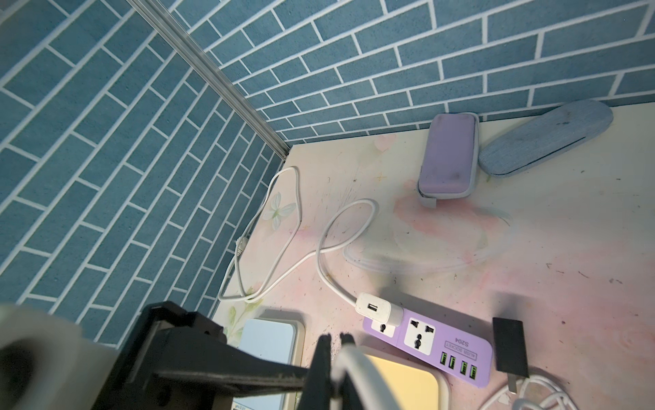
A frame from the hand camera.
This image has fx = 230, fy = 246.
The sideways and vertical offset from the gripper's axis to the purple power strip at pixel <458, 352> is 6 in to the right and 7 in down.
The lateral shift required before the jaws line up with the plug at pixel <378, 309> is 2 in to the right.
Depth-wise, along the approach, the purple power strip at pixel <458, 352> lies in front of the fingers by 5 in.
Depth-wise, along the approach, the plug at pixel <378, 309> lies in front of the fingers by 6 in.
